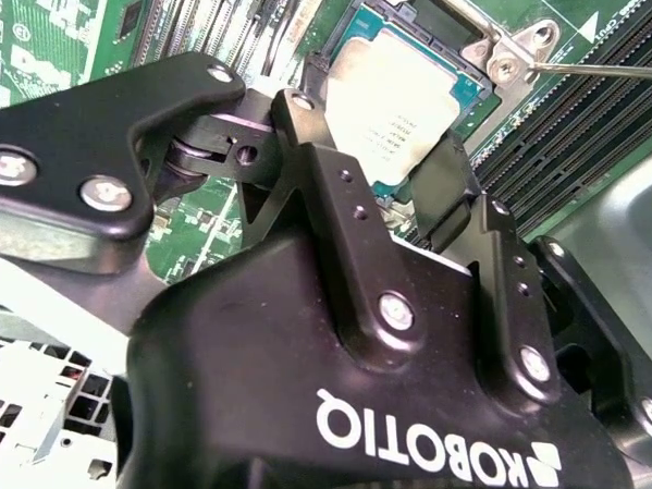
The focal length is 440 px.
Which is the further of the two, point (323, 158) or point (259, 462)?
point (323, 158)

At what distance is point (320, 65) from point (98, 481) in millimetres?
183

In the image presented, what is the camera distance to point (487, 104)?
0.461 ft

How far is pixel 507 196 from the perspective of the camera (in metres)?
0.164

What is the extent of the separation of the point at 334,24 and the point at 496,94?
0.056m

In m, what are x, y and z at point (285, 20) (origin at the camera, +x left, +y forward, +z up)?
(0.012, 0.128, 0.066)

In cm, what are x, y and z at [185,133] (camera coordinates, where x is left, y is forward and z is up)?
(3.0, 9.2, 2.4)

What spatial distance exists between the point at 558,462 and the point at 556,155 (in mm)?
118

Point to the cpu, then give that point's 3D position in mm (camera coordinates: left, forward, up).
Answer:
(395,99), at (-22, 136, 45)

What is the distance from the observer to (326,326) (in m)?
0.062

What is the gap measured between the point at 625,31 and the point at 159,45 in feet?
0.457

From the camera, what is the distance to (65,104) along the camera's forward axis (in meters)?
0.068

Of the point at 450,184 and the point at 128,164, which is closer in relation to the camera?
the point at 128,164

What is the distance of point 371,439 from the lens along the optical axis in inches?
2.08

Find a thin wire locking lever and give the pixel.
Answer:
[604, 69]

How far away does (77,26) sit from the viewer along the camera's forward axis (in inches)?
5.33

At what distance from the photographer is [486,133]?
14.8 cm

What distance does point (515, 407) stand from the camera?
0.065 m

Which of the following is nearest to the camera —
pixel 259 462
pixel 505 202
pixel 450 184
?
pixel 259 462
